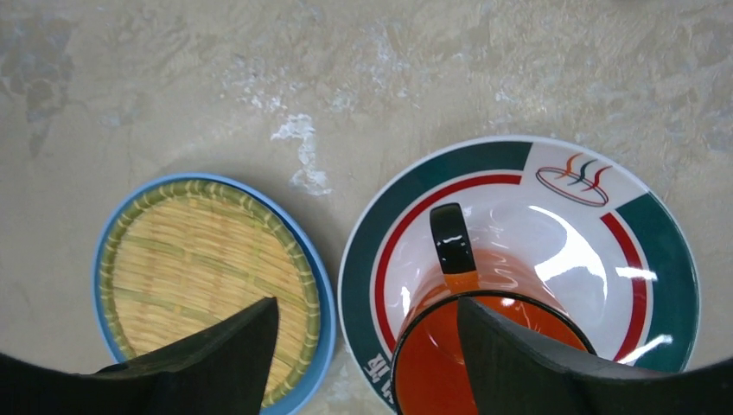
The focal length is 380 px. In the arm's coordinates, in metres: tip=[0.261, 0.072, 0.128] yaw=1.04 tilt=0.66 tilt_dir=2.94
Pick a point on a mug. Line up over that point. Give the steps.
Mug: pixel (481, 274)
Going straight down, the gripper lands at: (405, 251)
Error right in the picture ≈ 0.045 m
Error up in the picture ≈ 0.003 m
Picture right, in the arm's axes = (cos(yaw), sin(yaw)) = (cos(1.04), sin(1.04)) = (0.506, 0.862)
Picture up, in the arm's axes = (-sin(yaw), cos(yaw)) = (-0.862, 0.506)
Move = error right * picture right + error up * picture up = 0.045 * (0.506, 0.862) + 0.003 * (-0.862, 0.506) = (0.020, 0.040) m
New position = tip + move = (0.261, 0.072) + (0.020, 0.040) = (0.281, 0.112) m
Distance to move = sqrt(0.020^2 + 0.040^2) = 0.045 m
Lined up to begin with (within 0.02 m)? 0.045 >= 0.02, so no
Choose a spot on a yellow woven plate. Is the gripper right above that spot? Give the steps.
Yellow woven plate: pixel (202, 254)
Going straight down, the gripper lands at: (405, 251)
Error right in the picture ≈ -0.152 m
Error up in the picture ≈ -0.010 m
Picture right, in the arm's axes = (cos(yaw), sin(yaw)) = (cos(1.04), sin(1.04)) = (0.506, 0.862)
Picture up, in the arm's axes = (-sin(yaw), cos(yaw)) = (-0.862, 0.506)
Move = error right * picture right + error up * picture up = -0.152 * (0.506, 0.862) + (-0.010) * (-0.862, 0.506) = (-0.068, -0.136) m
New position = tip + move = (0.261, 0.072) + (-0.068, -0.136) = (0.193, -0.064) m
Distance to move = sqrt((-0.068)^2 + (-0.136)^2) = 0.152 m
Lined up (within 0.02 m)? 0.152 >= 0.02, so no
